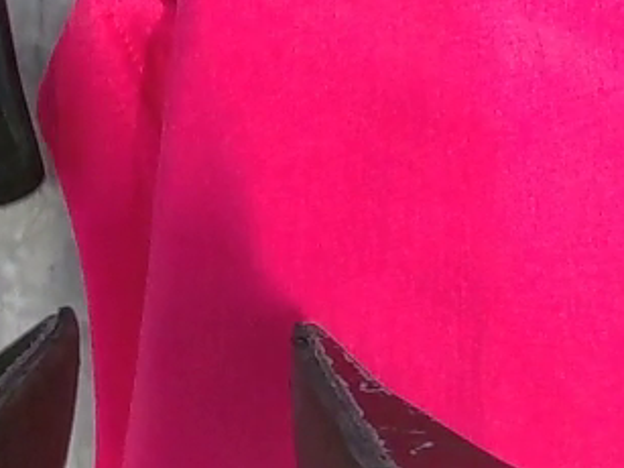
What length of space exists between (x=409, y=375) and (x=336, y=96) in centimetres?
5.7

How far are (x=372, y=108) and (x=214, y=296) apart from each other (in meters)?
0.049

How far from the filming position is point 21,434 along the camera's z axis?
0.334 feet

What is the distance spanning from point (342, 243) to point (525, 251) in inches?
1.44

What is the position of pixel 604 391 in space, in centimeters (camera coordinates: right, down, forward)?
(5.8, 3.2, 16.6)

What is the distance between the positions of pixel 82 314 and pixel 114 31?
0.066 m

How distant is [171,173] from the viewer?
15.7cm

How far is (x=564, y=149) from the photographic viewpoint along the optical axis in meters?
0.167

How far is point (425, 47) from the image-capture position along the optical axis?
6.43 inches

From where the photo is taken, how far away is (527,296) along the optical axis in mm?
165

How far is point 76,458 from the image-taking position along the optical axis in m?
0.183

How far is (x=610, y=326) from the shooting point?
0.167 metres

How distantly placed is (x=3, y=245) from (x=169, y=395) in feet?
0.200

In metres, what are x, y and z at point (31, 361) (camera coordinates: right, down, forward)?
(-0.041, 0.019, 0.113)

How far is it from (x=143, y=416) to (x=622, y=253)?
10.1cm

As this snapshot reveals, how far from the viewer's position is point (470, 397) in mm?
162

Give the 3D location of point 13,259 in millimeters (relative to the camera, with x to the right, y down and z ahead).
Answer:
(-71, 6, 183)

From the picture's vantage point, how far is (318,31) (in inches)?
6.32
